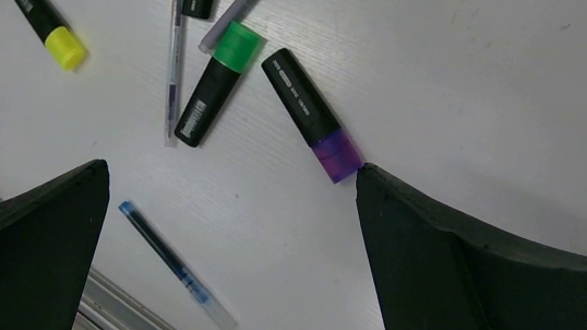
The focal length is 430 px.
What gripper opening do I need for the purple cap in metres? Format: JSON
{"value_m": 0.025}
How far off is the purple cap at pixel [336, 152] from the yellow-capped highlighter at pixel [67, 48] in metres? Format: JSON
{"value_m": 0.255}
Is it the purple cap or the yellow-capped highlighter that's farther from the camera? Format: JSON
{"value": "yellow-capped highlighter"}
